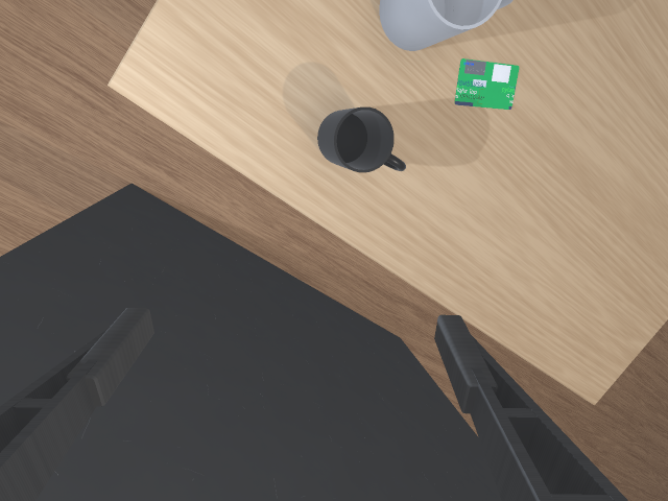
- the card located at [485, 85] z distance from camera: 49 cm
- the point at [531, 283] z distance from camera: 61 cm
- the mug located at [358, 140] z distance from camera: 47 cm
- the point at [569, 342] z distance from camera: 67 cm
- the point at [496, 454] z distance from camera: 8 cm
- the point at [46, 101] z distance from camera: 89 cm
